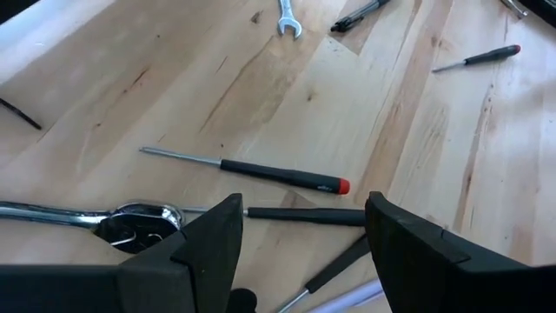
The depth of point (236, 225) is 3.7 inches.
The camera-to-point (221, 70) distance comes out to 10.2 inches.
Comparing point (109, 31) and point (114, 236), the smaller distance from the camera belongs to point (114, 236).
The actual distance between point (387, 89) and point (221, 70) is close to 7.2 inches.
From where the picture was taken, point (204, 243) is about 2.6 inches away.
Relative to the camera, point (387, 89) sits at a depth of 12.4 inches.
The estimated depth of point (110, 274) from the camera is 1.4 inches.
